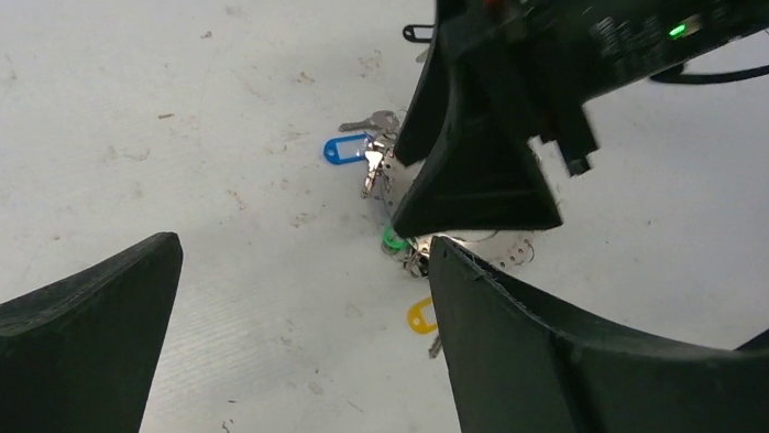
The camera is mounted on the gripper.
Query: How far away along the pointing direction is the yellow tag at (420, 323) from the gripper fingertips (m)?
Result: 0.066 m
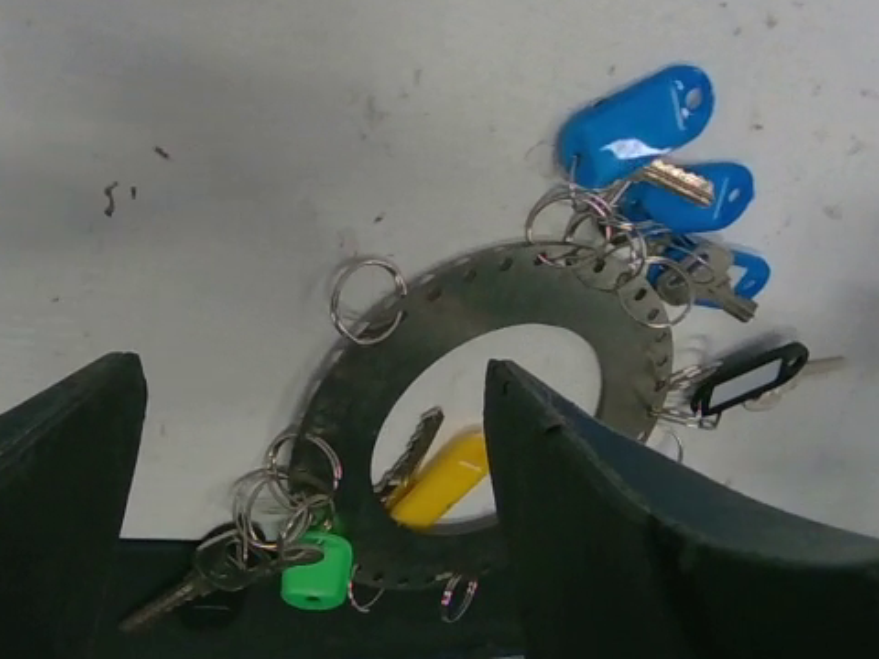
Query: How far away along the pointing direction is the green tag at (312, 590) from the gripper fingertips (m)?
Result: 0.006 m
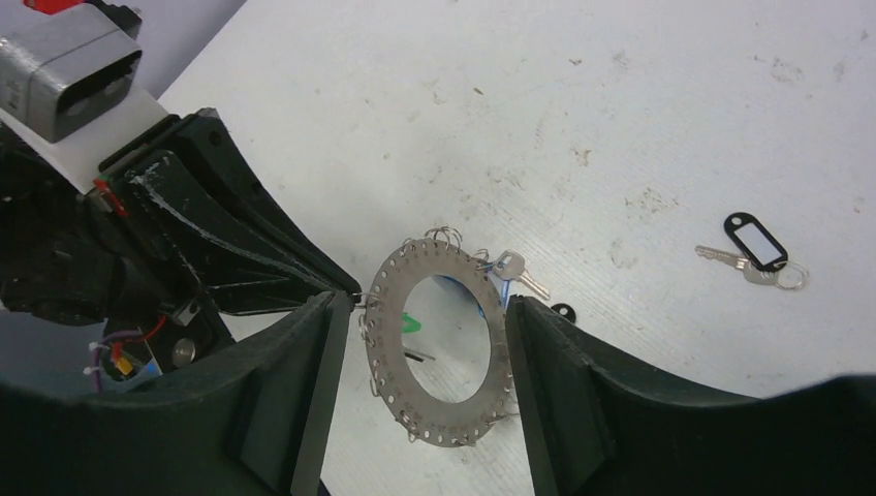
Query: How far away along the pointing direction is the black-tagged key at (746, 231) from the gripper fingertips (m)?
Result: 0.130 m
